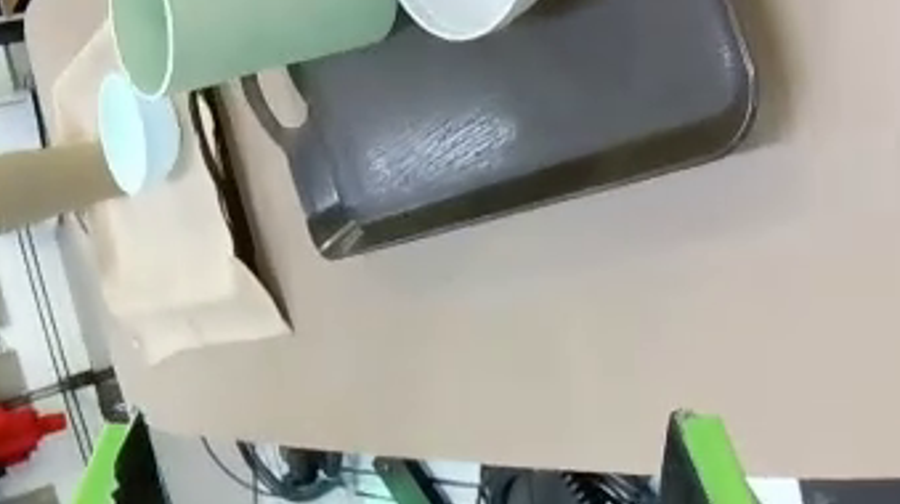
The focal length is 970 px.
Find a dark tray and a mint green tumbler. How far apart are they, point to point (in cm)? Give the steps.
Dark tray: pixel (617, 83), depth ≈ 46.9 cm
Mint green tumbler: pixel (205, 17), depth ≈ 49.6 cm
Difference across the image ≈ 21.4 cm
Depth difference = 49.6 − 46.9 = 2.7 cm
Distance = √(difference across the image² + depth difference²) = √(21.4² + 2.7²) = 21.6 cm
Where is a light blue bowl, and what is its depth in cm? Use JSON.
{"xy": [139, 131], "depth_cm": 84.6}
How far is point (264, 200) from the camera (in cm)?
80.1
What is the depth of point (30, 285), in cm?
459.1
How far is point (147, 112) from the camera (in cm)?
84.2
